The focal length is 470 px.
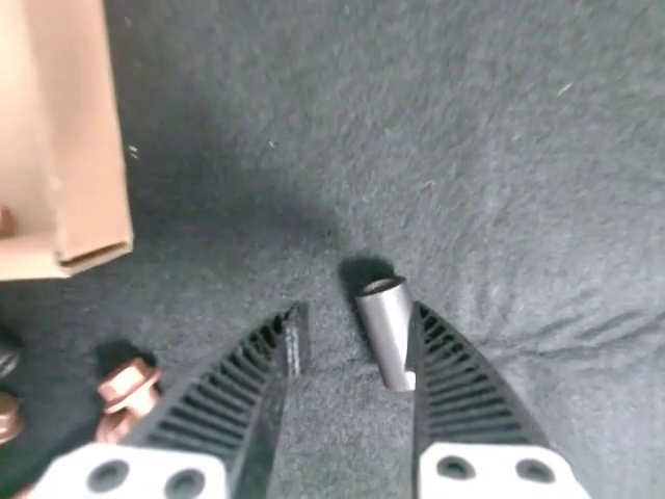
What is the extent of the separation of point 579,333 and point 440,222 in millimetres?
62

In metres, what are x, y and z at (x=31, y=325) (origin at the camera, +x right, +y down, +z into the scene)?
(-0.106, 0.030, 0.170)

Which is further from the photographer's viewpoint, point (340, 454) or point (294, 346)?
point (340, 454)

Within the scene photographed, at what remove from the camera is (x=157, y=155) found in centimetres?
15.8

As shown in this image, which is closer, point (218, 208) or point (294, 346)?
point (294, 346)

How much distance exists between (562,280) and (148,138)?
0.147 m

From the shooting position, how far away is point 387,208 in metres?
0.158

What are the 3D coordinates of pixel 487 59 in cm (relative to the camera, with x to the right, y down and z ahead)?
(5.1, -5.8, 15.0)

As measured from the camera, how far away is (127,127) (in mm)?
157

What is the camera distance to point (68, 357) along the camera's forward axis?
0.561 feet

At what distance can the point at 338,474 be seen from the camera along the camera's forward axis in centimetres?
17.4

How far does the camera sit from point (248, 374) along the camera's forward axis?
0.103m

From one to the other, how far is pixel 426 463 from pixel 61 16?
152mm

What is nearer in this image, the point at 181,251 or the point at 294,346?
the point at 294,346

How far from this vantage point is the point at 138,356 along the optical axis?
17.0 centimetres

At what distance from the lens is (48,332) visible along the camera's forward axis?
0.170 meters

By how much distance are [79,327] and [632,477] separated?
207 millimetres

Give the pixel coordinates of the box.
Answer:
(62, 135)
